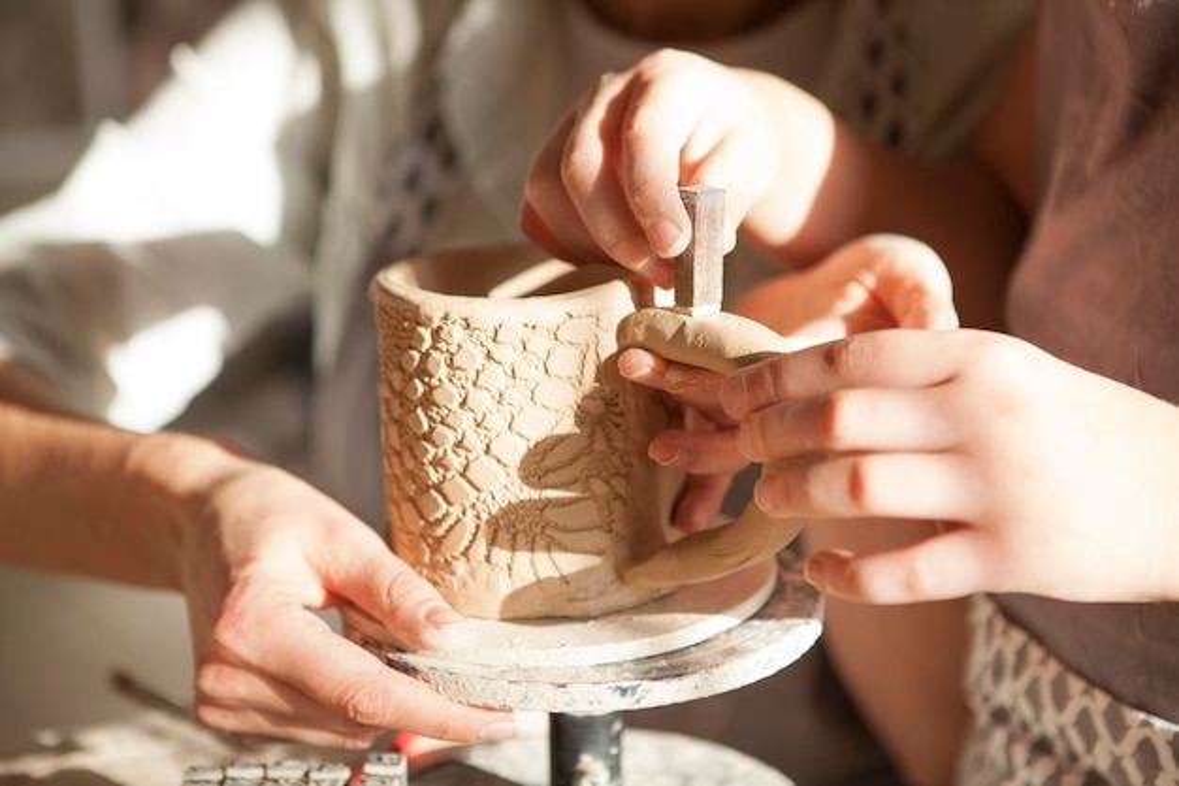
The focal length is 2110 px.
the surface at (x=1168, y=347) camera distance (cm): 69
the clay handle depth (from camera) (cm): 61
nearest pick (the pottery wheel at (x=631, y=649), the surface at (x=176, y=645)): pottery wheel at (x=631, y=649)
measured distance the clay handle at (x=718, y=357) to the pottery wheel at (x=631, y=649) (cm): 10
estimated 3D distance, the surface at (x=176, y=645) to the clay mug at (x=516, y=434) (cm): 34
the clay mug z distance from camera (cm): 64
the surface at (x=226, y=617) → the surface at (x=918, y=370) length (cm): 24
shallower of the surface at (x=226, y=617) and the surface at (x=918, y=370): surface at (x=918, y=370)
